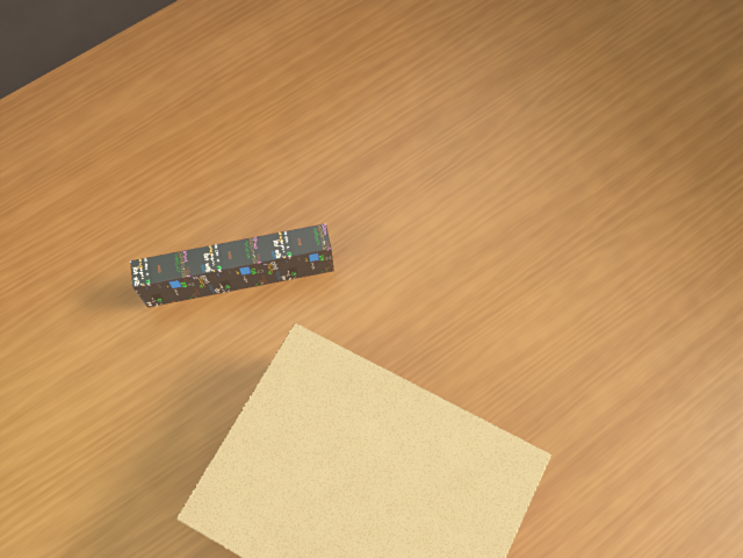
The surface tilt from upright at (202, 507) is 90°.
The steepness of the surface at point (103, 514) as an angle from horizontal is 0°.
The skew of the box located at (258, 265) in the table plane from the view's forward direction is 79°.
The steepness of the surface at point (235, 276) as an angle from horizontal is 90°.
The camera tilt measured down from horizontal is 67°.
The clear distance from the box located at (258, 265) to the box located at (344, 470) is 0.077 metres.
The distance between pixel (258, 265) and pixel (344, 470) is 0.211 metres.
